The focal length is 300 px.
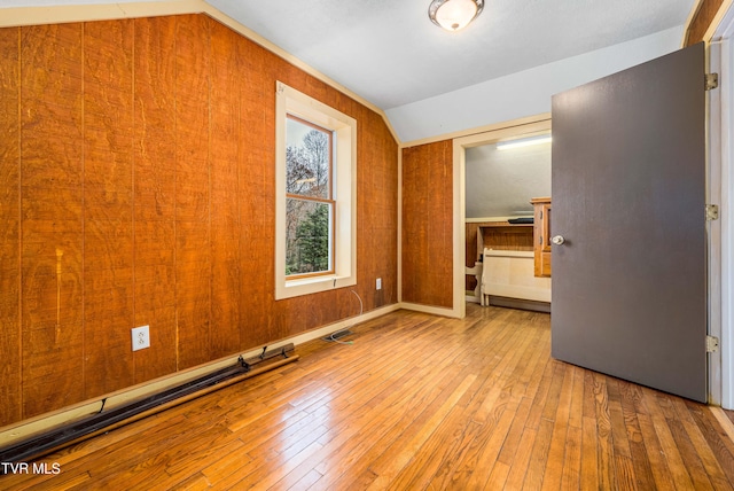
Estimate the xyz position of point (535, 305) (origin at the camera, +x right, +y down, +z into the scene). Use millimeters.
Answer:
(2205, 790, 3908)

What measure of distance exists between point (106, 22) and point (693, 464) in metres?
3.44

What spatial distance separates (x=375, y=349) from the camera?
2.52 metres

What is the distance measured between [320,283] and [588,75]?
9.67ft

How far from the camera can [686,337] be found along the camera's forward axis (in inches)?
68.1

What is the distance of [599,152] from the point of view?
2.05m

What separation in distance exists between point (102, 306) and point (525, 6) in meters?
3.08

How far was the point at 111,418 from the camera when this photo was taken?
1479 mm

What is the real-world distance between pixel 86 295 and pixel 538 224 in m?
4.02

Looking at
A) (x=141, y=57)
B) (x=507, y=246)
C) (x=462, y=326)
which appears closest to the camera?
(x=141, y=57)

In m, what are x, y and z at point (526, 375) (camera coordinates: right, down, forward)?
(1.10, 0.90, 2.05)

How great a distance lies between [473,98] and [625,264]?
2.06 metres

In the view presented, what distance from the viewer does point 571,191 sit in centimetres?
219

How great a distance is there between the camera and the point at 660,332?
1825mm

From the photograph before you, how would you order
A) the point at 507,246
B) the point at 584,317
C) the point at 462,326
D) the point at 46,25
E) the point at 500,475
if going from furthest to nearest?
1. the point at 507,246
2. the point at 462,326
3. the point at 584,317
4. the point at 46,25
5. the point at 500,475

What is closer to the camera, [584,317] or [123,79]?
[123,79]

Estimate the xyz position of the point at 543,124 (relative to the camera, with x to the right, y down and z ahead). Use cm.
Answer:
(169, -116, 286)

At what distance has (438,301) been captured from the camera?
3605mm

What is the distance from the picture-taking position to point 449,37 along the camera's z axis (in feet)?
7.37

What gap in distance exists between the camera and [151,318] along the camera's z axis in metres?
1.74

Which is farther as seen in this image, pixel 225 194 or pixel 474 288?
pixel 474 288

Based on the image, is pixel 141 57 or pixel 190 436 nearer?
pixel 190 436

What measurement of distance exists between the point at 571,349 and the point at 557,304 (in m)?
0.33
